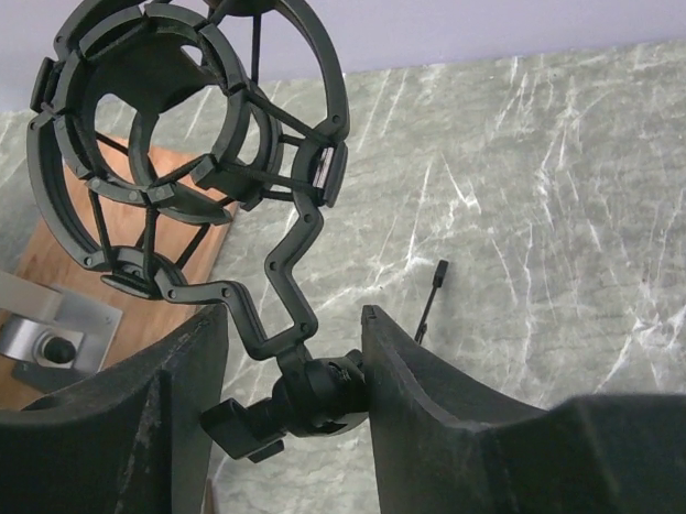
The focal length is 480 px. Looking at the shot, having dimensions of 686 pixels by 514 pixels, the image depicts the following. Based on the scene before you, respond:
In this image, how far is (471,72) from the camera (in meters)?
0.451

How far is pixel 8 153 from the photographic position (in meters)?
0.559

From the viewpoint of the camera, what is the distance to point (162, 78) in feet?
0.533

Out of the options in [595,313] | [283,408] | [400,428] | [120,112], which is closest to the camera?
[400,428]

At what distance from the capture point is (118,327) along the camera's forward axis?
44.7 centimetres

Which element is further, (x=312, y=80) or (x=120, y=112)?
(x=120, y=112)

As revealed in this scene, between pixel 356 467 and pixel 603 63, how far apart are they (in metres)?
0.401

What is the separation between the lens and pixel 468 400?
76 millimetres

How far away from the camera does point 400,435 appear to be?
0.270 ft

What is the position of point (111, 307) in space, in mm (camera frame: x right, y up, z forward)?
(-226, -50, 451)

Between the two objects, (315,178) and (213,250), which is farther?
(213,250)

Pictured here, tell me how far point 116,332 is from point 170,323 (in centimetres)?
5.9

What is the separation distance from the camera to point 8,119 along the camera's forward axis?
575mm

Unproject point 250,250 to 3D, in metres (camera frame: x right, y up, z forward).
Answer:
(-0.089, 0.006, 0.452)

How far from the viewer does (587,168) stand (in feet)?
1.327

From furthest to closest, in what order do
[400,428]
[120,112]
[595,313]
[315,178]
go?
[120,112]
[595,313]
[315,178]
[400,428]

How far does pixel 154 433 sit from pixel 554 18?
1.462 feet

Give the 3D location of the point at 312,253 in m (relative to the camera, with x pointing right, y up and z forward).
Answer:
(-0.029, 0.003, 0.437)

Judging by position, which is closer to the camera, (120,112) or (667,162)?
(667,162)

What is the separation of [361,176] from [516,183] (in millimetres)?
134

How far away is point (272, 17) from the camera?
42.3cm

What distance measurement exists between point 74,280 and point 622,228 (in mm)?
503

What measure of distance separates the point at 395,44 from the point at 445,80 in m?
0.058
